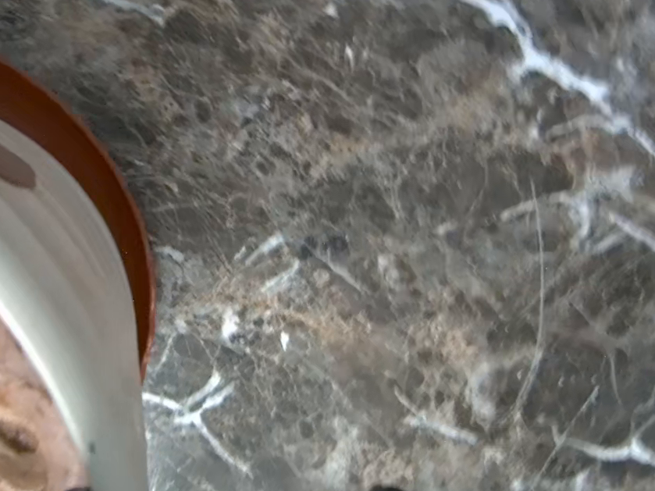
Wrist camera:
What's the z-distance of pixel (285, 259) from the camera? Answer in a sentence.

The depth is 0.272 m.

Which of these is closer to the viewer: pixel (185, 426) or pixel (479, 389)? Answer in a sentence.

Pixel (185, 426) is the nearer one.

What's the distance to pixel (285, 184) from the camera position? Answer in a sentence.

That's 0.266 m.

